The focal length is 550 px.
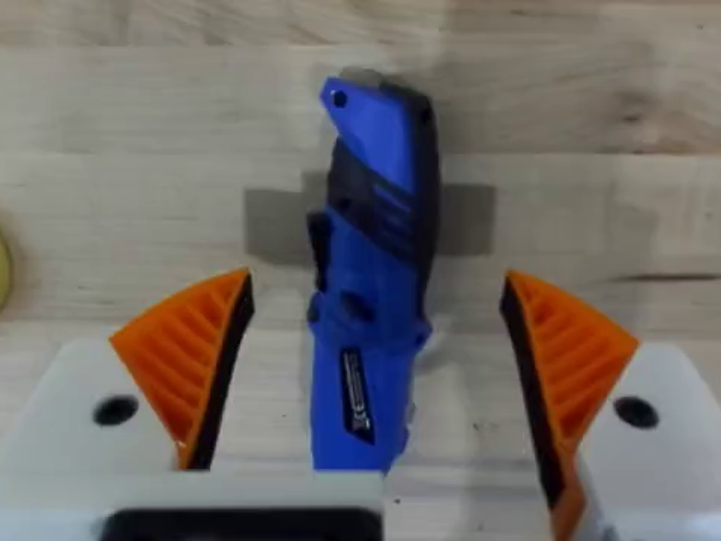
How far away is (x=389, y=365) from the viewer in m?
0.246

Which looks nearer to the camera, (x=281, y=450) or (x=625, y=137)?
(x=625, y=137)

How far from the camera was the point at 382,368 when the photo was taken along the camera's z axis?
245mm

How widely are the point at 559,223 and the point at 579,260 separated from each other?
0.072ft

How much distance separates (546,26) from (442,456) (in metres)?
0.225

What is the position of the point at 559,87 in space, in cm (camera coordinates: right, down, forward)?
(8.5, -7.8, 23.3)

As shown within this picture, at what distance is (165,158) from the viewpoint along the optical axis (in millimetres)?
257

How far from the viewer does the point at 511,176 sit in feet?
0.816

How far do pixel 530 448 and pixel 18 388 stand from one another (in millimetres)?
291

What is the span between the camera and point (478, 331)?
11.01 inches

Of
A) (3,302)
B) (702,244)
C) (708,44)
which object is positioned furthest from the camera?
(3,302)

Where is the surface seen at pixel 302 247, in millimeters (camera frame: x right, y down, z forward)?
(-28, -12, 269)

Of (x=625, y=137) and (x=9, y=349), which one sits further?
(x=9, y=349)

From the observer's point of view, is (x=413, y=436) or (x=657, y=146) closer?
(x=657, y=146)

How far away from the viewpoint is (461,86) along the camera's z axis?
9.28 inches

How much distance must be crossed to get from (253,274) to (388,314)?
7.9 centimetres

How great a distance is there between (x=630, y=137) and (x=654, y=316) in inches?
3.56

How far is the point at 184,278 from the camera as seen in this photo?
280 mm

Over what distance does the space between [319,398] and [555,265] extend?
0.422 feet

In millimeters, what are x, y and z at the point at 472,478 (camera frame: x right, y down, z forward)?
(64, 119, 317)

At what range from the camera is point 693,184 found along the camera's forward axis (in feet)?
0.801

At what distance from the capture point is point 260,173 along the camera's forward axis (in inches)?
10.09

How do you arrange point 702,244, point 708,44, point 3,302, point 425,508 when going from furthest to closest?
point 425,508
point 3,302
point 702,244
point 708,44
